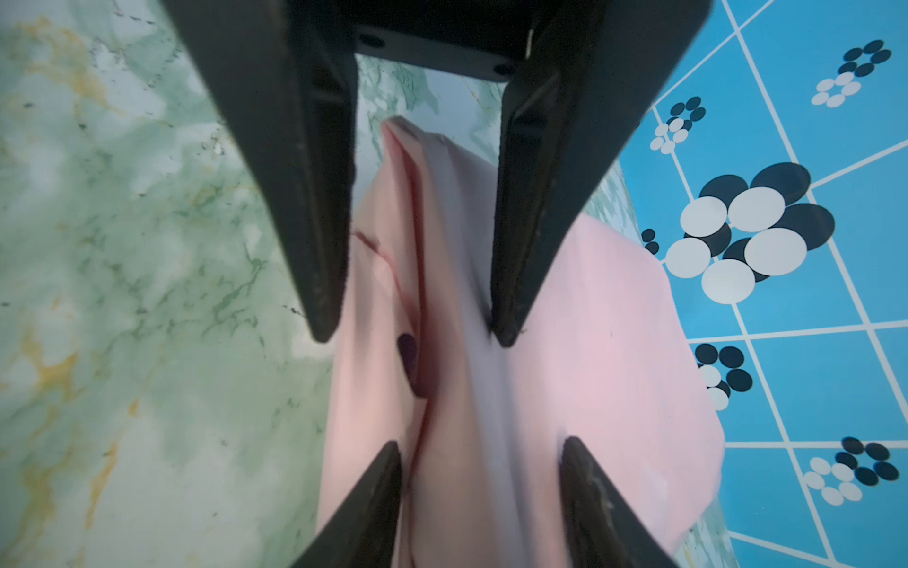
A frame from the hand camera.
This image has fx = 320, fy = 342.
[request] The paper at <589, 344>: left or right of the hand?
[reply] Right
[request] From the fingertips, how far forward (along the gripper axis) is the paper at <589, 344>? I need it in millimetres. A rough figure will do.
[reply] 46 millimetres
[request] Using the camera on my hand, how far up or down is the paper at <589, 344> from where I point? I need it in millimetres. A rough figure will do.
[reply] Up: 5 millimetres
